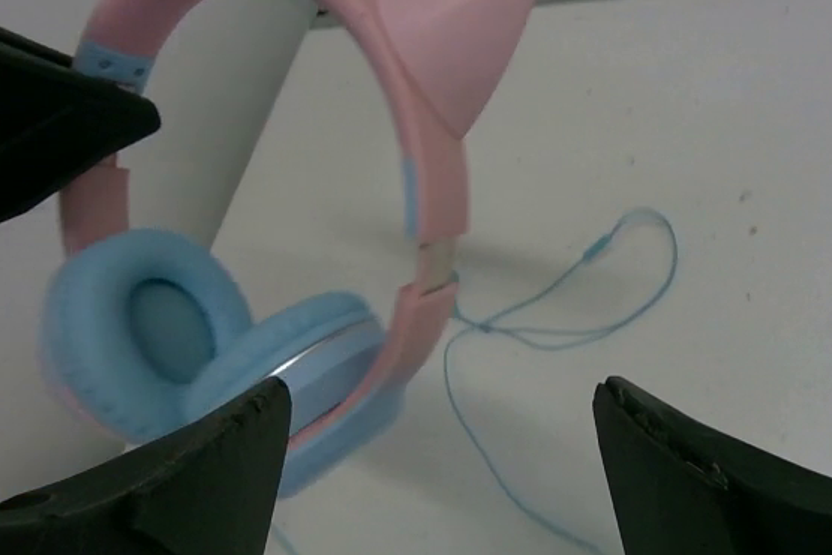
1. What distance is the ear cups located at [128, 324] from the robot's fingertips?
14.4 cm
